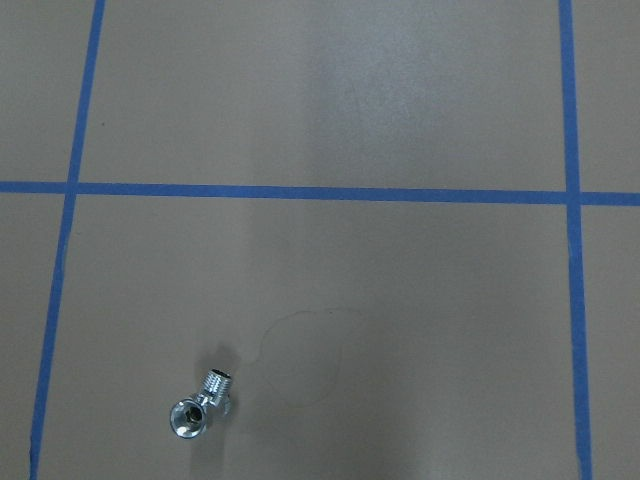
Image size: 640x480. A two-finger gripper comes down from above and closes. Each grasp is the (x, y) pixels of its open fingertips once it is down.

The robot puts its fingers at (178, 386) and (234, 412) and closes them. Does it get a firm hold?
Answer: Yes

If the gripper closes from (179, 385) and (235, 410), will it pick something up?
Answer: Yes

